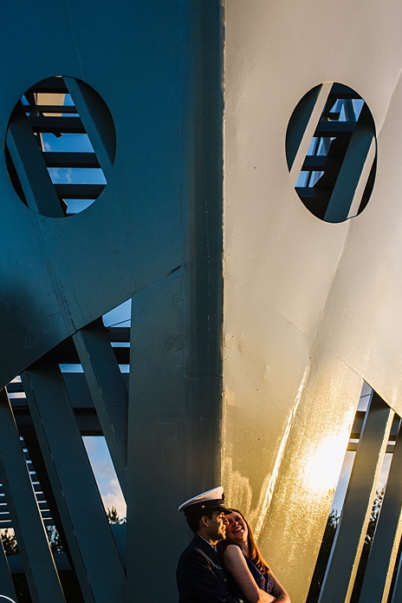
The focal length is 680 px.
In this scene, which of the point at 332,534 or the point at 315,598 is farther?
the point at 332,534

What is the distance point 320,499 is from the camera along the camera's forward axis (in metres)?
4.96

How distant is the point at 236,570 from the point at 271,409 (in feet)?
4.91

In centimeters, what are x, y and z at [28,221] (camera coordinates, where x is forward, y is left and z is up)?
(503, 127, 59)

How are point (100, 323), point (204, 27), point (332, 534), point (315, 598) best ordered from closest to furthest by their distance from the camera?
point (204, 27) → point (100, 323) → point (315, 598) → point (332, 534)

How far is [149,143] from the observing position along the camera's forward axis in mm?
4343

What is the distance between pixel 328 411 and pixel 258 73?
2397mm

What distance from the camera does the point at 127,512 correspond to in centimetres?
433

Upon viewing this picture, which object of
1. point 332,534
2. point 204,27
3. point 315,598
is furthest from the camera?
point 332,534

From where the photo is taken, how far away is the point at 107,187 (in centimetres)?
457

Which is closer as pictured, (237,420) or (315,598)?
(237,420)

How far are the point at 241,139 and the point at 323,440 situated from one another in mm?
2235

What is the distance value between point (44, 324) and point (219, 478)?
1.75 meters

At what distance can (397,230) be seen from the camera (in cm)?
558

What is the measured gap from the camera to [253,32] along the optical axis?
167 inches

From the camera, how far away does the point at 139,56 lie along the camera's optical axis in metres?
4.40

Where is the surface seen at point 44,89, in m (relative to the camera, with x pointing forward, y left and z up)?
(7.17, 1.64, 2.22)

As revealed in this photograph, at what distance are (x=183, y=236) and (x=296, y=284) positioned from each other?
96 centimetres

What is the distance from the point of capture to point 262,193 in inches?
173

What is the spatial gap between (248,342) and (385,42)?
8.80 feet

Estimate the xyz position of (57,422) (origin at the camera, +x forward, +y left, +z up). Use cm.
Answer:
(502, 106, -89)

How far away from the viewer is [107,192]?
4559 millimetres

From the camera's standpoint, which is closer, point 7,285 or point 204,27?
point 204,27
